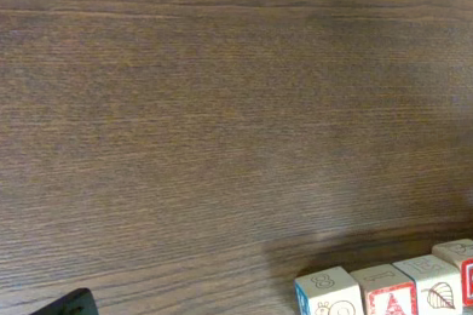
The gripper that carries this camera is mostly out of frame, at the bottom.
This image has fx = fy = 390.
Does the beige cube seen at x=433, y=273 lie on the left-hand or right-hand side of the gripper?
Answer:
right
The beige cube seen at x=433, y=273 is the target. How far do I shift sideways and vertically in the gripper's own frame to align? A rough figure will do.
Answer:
86 millimetres right / 89 millimetres down
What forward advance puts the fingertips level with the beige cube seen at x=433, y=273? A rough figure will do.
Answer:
115 millimetres
